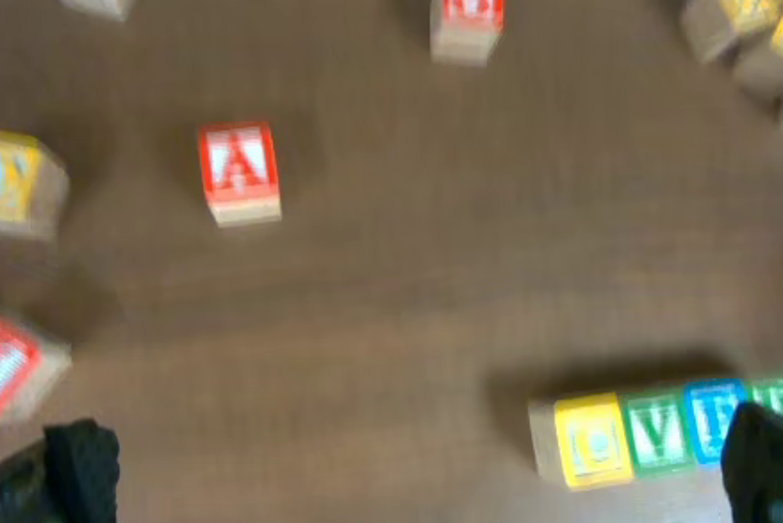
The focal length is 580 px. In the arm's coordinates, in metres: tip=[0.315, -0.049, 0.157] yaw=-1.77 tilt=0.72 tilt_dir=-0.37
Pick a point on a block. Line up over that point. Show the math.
Block: at (6, 179)
Where the gripper would land: (345, 413)
Error right in the image ≈ -0.137 m
Error up in the image ≈ 0.089 m
Image right, in the arm's axes = (cos(yaw), sin(yaw)) = (cos(-1.77), sin(-1.77)) = (-0.198, -0.980)
Image up, in the arm's axes = (-sin(yaw), cos(yaw)) = (0.980, -0.198)
Move = error right · image right + error up · image up = -0.137 · (-0.198, -0.980) + 0.089 · (0.980, -0.198) = (0.114, 0.117) m
New position = tip + move = (0.315, -0.049) + (0.114, 0.117) = (0.429, 0.068) m
Distance to move = √(0.114² + 0.117²) = 0.163 m
Lined up already (within 0.02 m)? 0.163 ≥ 0.02, so no
